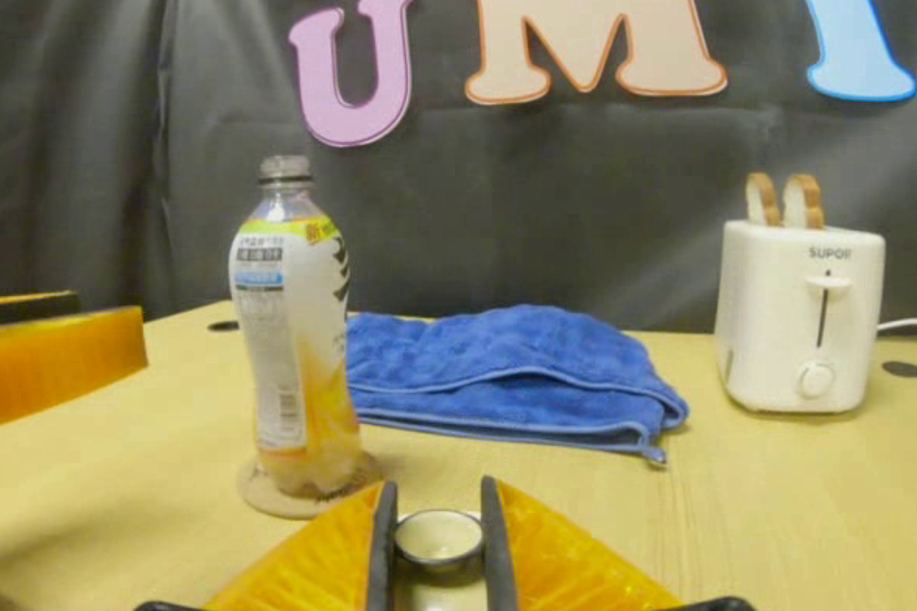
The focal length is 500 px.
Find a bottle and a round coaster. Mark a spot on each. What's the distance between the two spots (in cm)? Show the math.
Bottle: at (287, 257), depth ≈ 22.6 cm
Round coaster: at (279, 504), depth ≈ 25.6 cm
Difference across the image ≈ 16.2 cm
Depth difference = 25.6 - 22.6 = 3.0 cm
Total distance = √(difference across the image² + depth difference²) = √(16.2² + 3.0²) = 16.5 cm
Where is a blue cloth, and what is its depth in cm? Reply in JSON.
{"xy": [528, 374], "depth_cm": 38.9}
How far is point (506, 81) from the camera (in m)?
0.668
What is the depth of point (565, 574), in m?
0.089
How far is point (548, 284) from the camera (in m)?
0.707
